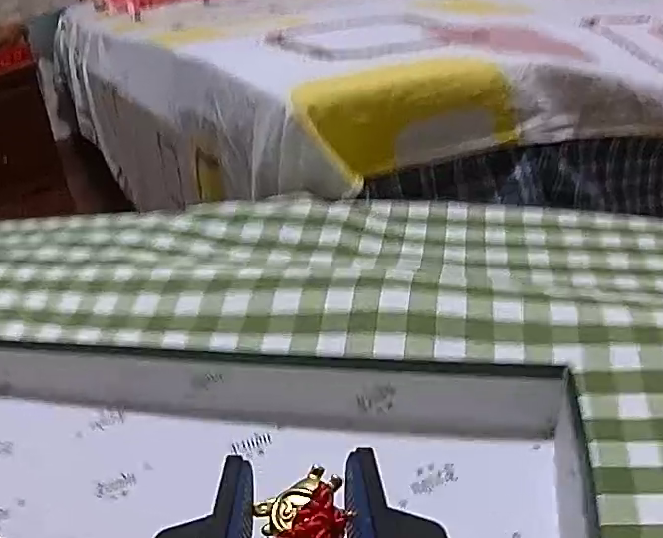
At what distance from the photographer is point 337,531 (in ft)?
0.36

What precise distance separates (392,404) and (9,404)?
0.20 m

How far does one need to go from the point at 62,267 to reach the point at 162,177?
1.861ft

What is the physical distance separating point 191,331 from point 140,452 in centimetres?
8.9

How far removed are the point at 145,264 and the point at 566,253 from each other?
0.29 meters

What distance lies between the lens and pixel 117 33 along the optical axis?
124.9 cm

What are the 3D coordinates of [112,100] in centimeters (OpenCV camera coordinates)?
(-45.5, -36.3, 120.1)

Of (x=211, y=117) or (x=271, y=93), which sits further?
(x=211, y=117)

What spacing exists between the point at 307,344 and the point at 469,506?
12.3 centimetres

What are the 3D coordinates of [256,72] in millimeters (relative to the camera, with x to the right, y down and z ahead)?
(-70, -191, 566)

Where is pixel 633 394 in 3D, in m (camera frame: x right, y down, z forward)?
(0.139, 0.054, 0.251)

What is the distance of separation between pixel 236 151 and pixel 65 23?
1.77 metres

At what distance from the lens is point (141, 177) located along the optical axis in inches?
43.37

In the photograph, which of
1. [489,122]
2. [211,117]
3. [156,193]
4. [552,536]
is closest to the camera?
[552,536]

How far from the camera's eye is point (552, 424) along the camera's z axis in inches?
9.09

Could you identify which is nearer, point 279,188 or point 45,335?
point 45,335

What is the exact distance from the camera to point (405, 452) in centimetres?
23.5

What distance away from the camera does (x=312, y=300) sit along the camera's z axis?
32.1 cm

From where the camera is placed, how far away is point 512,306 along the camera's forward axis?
0.30 meters

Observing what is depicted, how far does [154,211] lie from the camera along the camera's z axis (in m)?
1.09

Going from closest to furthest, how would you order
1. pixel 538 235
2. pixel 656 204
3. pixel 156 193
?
pixel 538 235 → pixel 656 204 → pixel 156 193

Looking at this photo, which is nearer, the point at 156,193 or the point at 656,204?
the point at 656,204

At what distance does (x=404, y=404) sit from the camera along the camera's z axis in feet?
0.79
